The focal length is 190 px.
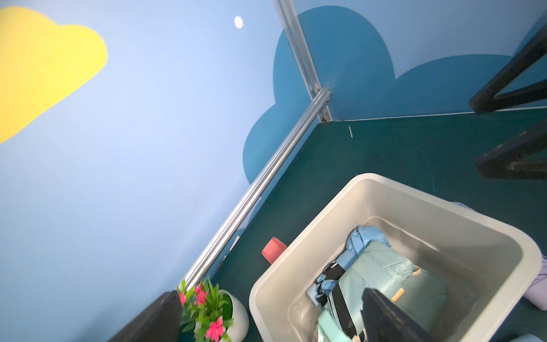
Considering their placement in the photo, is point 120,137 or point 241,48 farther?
point 241,48

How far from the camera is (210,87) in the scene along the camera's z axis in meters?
0.449

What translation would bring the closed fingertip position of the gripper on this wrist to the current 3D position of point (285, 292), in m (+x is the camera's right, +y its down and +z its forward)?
(0.026, 0.126, 0.232)

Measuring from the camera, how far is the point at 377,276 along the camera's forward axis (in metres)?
0.275

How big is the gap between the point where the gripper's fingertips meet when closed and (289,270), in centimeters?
23.9

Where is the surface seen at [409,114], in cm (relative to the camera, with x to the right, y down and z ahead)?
(40.6, -18.4, 55.9)

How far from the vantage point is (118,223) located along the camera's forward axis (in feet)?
1.286

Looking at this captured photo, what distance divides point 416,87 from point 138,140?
0.674m

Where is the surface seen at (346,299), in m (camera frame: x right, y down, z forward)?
(0.111, 0.160, 0.279)

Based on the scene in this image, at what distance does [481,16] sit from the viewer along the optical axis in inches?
13.59

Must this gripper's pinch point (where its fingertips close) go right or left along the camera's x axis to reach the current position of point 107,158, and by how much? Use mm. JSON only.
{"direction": "left", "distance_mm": 305}

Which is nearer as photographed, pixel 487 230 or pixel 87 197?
pixel 487 230

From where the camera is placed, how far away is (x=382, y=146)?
20.19 inches

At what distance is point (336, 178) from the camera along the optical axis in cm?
52.5

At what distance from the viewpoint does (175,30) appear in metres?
0.384

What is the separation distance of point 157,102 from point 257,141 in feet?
0.870

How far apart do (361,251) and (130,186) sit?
1.503 ft

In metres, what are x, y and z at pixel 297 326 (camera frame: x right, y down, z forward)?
(0.049, 0.244, 0.345)

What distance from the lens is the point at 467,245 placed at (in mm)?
256

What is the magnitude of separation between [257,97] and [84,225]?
466 mm

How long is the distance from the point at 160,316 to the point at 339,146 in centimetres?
59.7

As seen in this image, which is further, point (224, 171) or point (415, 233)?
point (224, 171)

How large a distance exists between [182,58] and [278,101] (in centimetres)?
27.9

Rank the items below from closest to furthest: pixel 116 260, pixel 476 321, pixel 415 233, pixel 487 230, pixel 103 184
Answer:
pixel 476 321, pixel 487 230, pixel 415 233, pixel 103 184, pixel 116 260

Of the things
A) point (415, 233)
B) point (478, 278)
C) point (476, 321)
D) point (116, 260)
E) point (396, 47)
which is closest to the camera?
point (476, 321)

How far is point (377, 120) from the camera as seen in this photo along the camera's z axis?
1.898ft

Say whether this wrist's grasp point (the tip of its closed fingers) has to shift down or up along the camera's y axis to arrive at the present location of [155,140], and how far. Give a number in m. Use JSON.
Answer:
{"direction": "up", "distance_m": 0.132}
